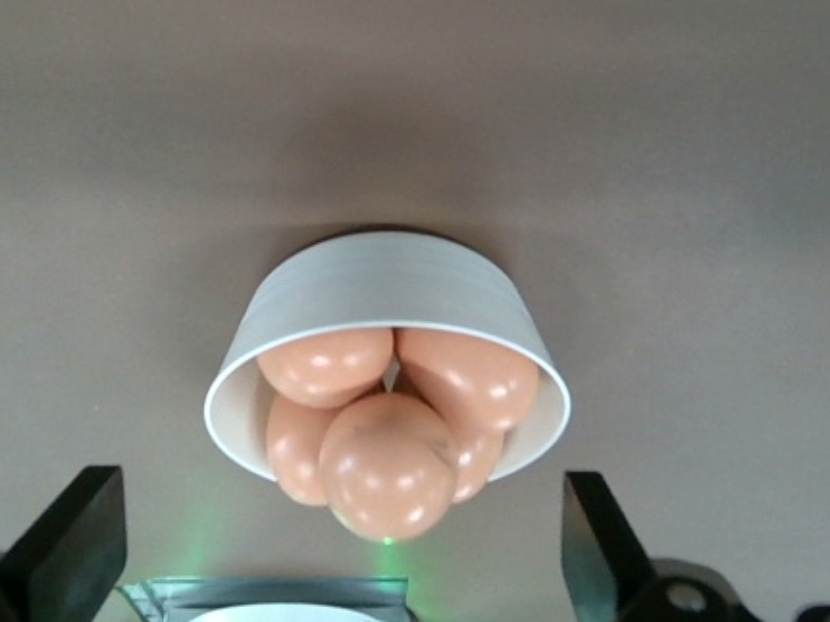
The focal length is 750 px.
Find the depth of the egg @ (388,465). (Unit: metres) 0.208 m
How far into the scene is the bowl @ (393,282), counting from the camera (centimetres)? 21.4 cm
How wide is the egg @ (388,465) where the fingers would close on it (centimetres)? 4.0 cm
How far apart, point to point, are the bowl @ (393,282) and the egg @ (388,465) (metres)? 0.051 m
